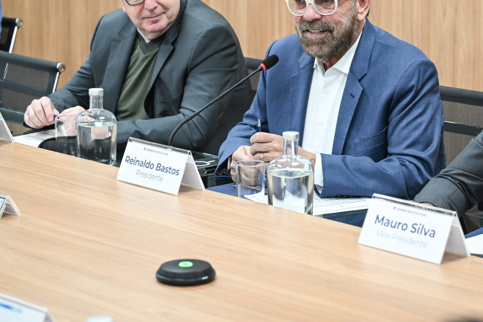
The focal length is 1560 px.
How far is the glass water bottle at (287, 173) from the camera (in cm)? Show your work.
Edge pixels: (290, 131), (290, 210)
True span ≈ 17.1 cm
Span in the image = 210 − 131 = 79 px
Distance from the camera = focal length × true span / span in the image = 1560 × 17.1 / 79 = 337.7 cm
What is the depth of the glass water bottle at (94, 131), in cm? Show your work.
Edge pixels: (96, 88), (96, 161)
True span ≈ 18.5 cm
Span in the image = 161 − 88 = 73 px
Distance from the camera = focal length × true span / span in the image = 1560 × 18.5 / 73 = 395.3 cm
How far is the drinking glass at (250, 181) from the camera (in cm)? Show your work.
Edge pixels: (251, 159), (251, 200)
True span ≈ 9.1 cm
Span in the image = 200 − 159 = 41 px
Distance from the camera = focal length × true span / span in the image = 1560 × 9.1 / 41 = 346.2 cm
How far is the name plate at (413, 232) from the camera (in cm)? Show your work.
Edge pixels: (362, 227), (469, 254)
True span ≈ 21.7 cm
Span in the image = √((469 − 362)² + (254 − 227)²) = 110 px
Distance from the camera = focal length × true span / span in the image = 1560 × 21.7 / 110 = 307.7 cm
